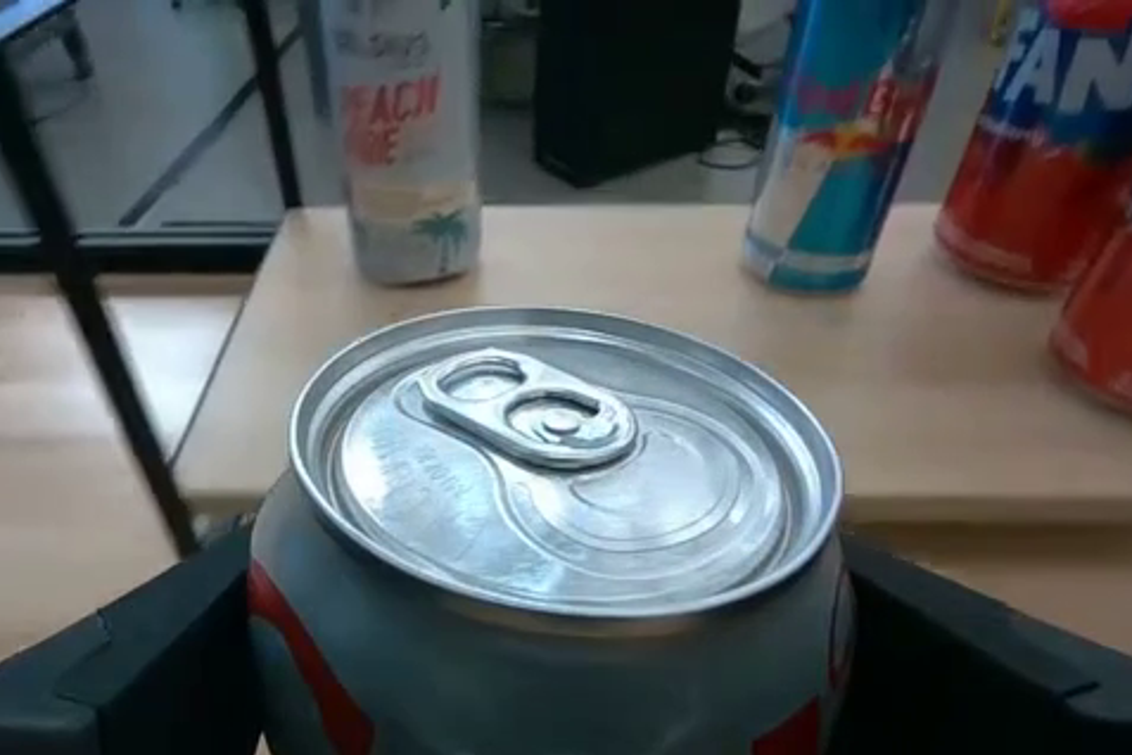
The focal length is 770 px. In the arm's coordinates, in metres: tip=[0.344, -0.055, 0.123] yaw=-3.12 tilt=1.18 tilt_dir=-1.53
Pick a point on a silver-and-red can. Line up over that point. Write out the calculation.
Silver-and-red can: pixel (551, 570)
Going straight down, the gripper lands at: (546, 554)
Offset right in the image: about -0.002 m
Offset up in the image: about -0.028 m
Image right, in the arm's axes = (cos(yaw), sin(yaw)) = (cos(-3.12), sin(-3.12)) = (-1.000, -0.022)
Image up, in the arm's axes = (-sin(yaw), cos(yaw)) = (0.022, -1.000)
Move = offset right * image right + offset up * image up = -0.002 * (-1.000, -0.022) + (-0.028) * (0.022, -1.000) = (0.001, 0.028) m
New position = tip + move = (0.344, -0.055) + (0.001, 0.028) = (0.345, -0.027) m
Distance to move = sqrt(0.001^2 + 0.028^2) = 0.028 m
Already lined up (within 0.02 m)? 0.028 >= 0.02, so no
